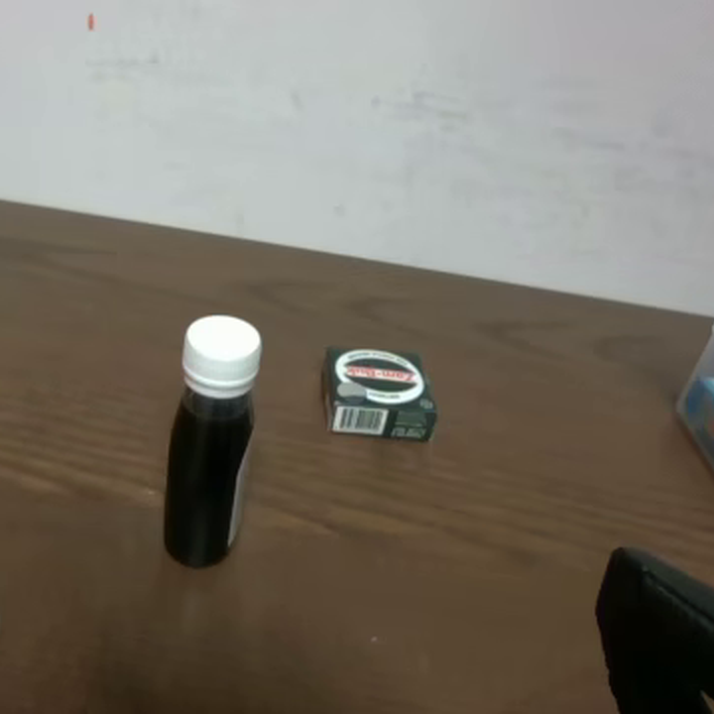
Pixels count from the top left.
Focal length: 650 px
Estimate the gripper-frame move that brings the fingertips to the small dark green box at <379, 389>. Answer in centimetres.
The gripper should go 6.0 cm to the right, 11.4 cm down and 26.8 cm forward.

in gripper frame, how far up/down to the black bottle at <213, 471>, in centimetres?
The TCP, moving up or down in gripper coordinates to center on the black bottle at <213, 471>, needs to go 8.5 cm down.

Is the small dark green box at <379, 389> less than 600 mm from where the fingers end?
yes

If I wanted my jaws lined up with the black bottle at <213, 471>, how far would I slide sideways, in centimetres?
2.7 cm to the left, approximately.

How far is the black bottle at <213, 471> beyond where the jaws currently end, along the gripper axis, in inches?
Around 5.7 in forward.

